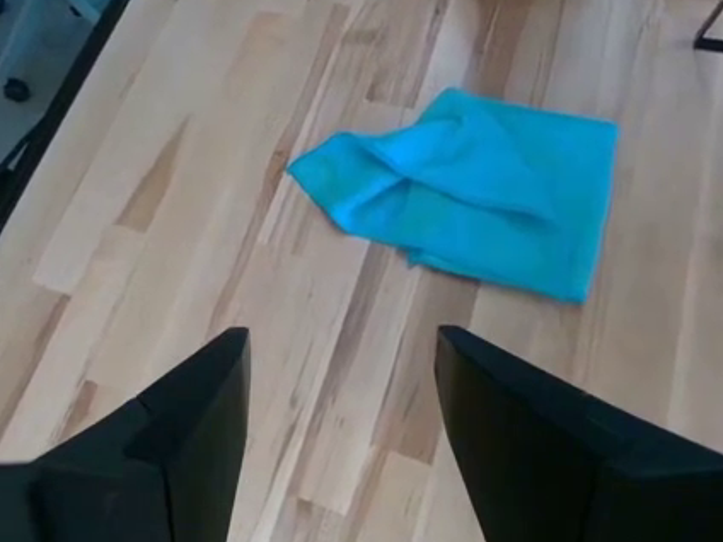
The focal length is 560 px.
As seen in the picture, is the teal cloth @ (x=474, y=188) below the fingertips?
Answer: No
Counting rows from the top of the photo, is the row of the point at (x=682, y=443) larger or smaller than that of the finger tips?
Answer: Larger
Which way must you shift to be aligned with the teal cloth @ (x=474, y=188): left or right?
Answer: Right
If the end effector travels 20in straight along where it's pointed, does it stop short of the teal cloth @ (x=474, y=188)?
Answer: No
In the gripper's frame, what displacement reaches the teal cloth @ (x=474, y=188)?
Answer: Right 4.8in, down 1.7in, forward 12.2in
